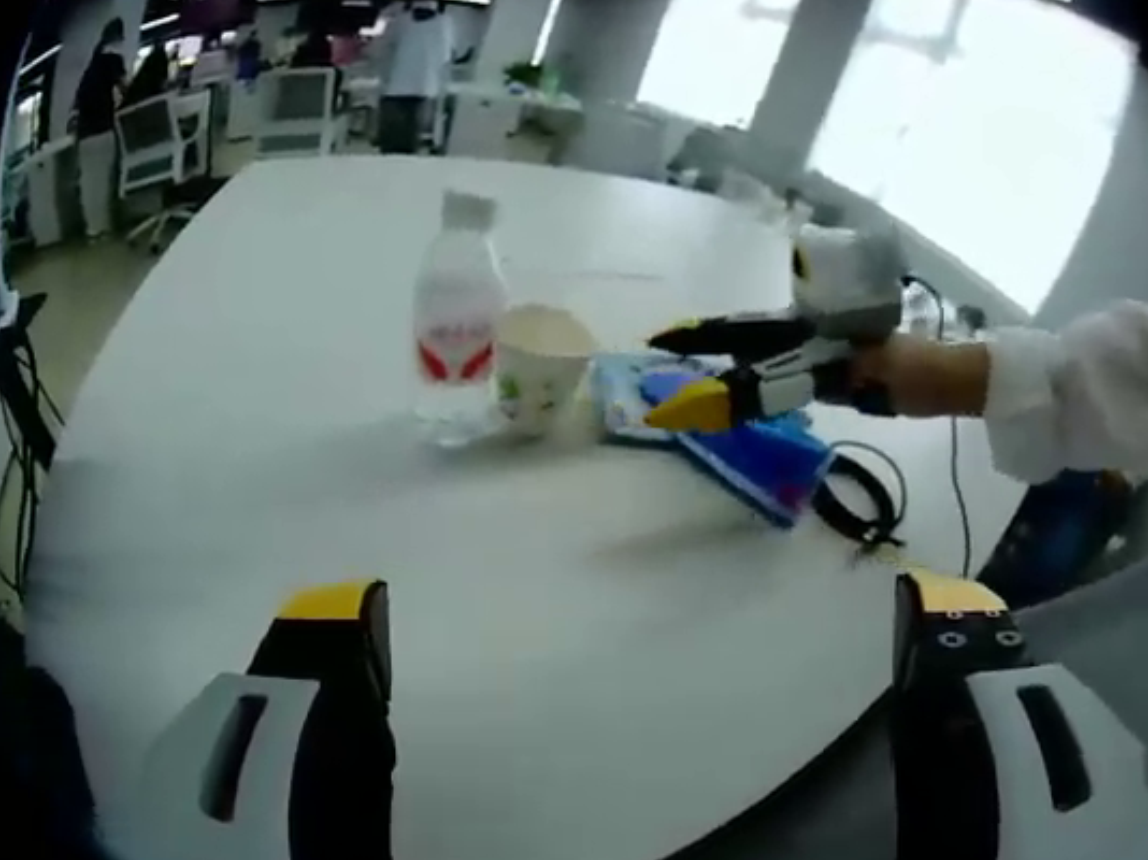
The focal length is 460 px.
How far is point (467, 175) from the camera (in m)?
0.82
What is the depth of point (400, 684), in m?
0.17
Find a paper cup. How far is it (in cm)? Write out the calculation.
Pixel: (527, 345)
Edge pixels: (540, 436), (548, 307)
Size in the image = sqrt((548 - 540)**2 + (436 - 307)**2) = 129 px
Real size ~ 9.5 cm
Distance = focal length * real size / size in the image = 460 * 9.5 / 129 = 33.9 cm
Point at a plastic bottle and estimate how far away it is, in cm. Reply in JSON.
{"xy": [461, 289], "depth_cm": 23.4}
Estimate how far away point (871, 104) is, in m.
2.10
